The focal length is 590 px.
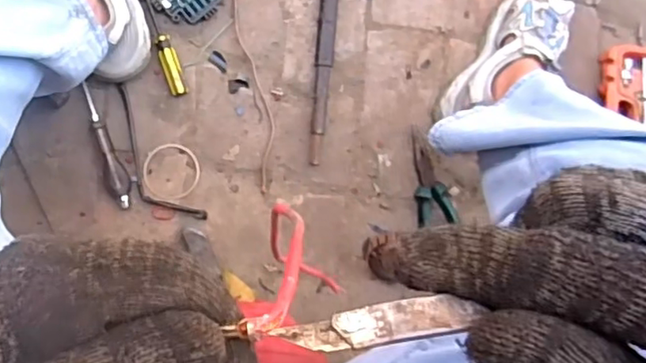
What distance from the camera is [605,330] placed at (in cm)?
17.7

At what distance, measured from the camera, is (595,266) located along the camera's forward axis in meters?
0.174

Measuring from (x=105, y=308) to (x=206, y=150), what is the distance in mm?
625

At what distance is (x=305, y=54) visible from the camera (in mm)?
814

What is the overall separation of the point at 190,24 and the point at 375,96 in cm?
27.7

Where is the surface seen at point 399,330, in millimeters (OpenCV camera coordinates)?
(20, 42, 179)

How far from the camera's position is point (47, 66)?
0.544 meters

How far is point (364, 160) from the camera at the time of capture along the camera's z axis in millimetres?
841

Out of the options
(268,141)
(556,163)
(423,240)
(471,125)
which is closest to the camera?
(423,240)

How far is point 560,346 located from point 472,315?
2.3 centimetres

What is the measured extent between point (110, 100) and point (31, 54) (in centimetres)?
23.3

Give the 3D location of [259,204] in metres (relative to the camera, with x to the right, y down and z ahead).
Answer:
(-0.089, 0.030, 0.794)

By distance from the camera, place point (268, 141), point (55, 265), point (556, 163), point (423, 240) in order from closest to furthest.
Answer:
point (55, 265), point (423, 240), point (556, 163), point (268, 141)

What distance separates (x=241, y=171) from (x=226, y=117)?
2.95 inches

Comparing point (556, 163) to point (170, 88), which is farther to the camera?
point (170, 88)

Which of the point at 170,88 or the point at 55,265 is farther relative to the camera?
the point at 170,88

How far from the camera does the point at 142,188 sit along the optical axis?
2.454ft

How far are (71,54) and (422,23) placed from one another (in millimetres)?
503

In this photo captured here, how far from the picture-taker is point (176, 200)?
0.764m

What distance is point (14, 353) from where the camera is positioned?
15.3 cm

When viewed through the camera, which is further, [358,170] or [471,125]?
[358,170]

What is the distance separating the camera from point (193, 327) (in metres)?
0.163

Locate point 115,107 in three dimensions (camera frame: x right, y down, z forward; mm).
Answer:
(-273, -96, 737)
